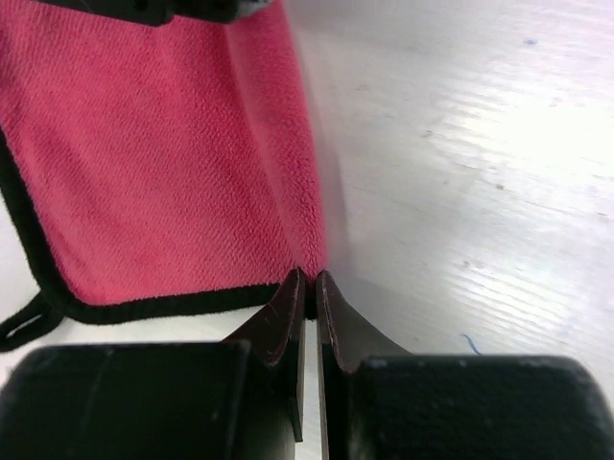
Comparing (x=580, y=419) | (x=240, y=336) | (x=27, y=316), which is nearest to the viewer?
(x=580, y=419)

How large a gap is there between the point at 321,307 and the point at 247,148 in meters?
0.071

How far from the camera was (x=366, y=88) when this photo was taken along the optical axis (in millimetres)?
140

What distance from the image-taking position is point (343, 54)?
0.140 m

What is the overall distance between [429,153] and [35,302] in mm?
202

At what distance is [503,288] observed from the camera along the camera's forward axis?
140mm

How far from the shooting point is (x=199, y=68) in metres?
0.143

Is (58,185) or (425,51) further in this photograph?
(58,185)

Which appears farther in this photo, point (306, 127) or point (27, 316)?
point (27, 316)

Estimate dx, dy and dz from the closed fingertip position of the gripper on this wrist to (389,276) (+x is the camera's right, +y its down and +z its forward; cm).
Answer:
(3.1, -0.2, 0.0)

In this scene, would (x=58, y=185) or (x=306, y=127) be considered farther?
(x=58, y=185)

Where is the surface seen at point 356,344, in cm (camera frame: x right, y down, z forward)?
(0.9, 2.3, 8.0)

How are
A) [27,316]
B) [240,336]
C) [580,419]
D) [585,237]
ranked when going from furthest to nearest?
[27,316] → [585,237] → [240,336] → [580,419]

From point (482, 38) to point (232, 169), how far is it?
101 mm

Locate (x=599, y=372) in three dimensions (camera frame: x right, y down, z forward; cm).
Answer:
(10.5, 5.0, 13.7)

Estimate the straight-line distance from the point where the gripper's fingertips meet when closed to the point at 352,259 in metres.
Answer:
0.019

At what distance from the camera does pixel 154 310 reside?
0.168 m

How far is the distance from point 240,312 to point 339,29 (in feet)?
0.400

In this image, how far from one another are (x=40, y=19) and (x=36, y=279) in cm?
11.1

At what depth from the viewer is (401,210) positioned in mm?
145

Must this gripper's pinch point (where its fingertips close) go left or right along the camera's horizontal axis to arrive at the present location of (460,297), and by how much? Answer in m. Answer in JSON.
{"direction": "right", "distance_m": 0.058}

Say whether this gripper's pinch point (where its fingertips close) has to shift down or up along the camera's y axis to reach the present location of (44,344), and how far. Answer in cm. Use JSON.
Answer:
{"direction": "down", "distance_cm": 4.0}

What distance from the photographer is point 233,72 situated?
0.141m

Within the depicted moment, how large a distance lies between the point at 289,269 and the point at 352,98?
70 mm

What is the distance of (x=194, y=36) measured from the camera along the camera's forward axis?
0.141 meters

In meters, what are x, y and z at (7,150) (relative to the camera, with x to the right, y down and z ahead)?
(-0.138, -0.038, 0.167)

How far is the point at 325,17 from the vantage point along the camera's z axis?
139mm
